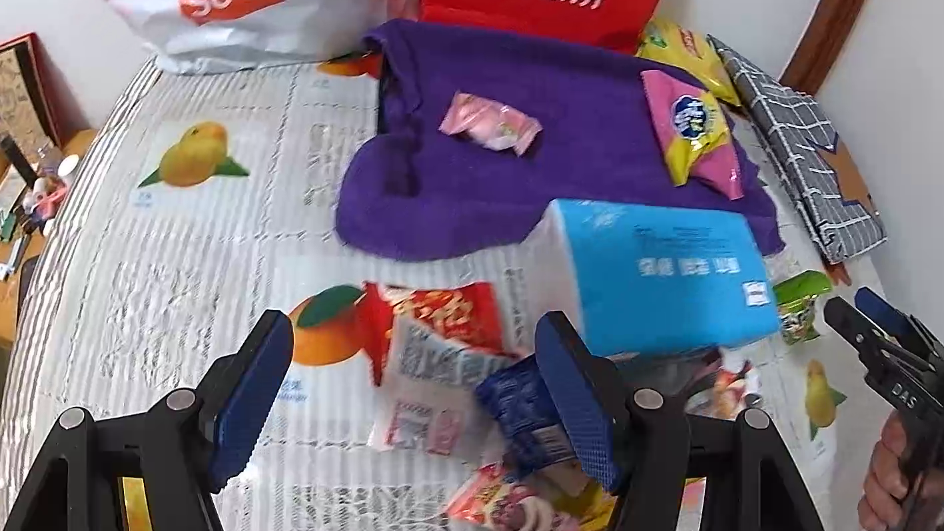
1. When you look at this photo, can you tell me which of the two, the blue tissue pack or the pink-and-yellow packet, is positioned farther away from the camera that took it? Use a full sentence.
Between the blue tissue pack and the pink-and-yellow packet, the more distant from the lens is the pink-and-yellow packet.
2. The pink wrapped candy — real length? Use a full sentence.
Physically, the pink wrapped candy is about 6.5 centimetres in length.
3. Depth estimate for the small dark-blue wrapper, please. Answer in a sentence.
The camera's distance to the small dark-blue wrapper comes out to 15.7 centimetres.
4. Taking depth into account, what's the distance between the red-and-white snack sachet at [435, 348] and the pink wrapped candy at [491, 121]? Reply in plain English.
Straight-line distance, the red-and-white snack sachet to the pink wrapped candy: 15.9 centimetres.
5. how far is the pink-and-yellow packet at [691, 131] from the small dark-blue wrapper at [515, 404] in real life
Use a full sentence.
A straight line from the small dark-blue wrapper to the pink-and-yellow packet would be 26.2 centimetres long.
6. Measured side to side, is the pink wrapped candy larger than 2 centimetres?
yes
